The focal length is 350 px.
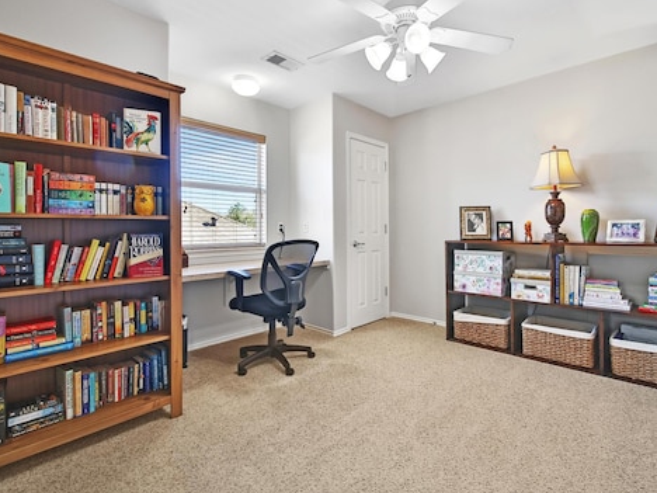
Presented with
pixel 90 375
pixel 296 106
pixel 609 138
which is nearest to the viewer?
pixel 90 375

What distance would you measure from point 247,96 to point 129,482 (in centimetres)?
311

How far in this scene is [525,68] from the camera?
2843 mm

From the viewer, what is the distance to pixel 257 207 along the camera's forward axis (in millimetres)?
3855

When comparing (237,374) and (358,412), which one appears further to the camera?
(237,374)

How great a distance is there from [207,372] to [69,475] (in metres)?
1.12

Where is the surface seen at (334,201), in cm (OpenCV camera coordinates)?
(8, -47, 359)

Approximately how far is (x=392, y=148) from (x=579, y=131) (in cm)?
198

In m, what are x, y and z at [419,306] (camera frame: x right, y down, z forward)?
(1.08, 0.69, 4.07)

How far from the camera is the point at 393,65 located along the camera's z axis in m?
2.06

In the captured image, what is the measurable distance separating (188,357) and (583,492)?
2.84 m

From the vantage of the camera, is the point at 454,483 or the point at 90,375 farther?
the point at 90,375

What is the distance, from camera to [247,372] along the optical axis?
2.77 m

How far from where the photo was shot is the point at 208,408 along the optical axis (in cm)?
226

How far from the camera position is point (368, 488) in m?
1.52

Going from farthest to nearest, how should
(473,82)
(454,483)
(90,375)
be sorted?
(473,82) → (90,375) → (454,483)

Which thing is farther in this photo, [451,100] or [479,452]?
[451,100]

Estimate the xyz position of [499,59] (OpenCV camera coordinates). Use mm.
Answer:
(1401, -1532, 2687)

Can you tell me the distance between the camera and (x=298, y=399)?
2.32 m

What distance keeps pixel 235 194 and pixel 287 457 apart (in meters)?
2.57

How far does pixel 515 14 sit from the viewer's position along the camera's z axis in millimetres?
2102

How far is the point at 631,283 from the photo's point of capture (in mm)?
2597

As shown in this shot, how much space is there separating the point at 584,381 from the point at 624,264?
0.99 metres
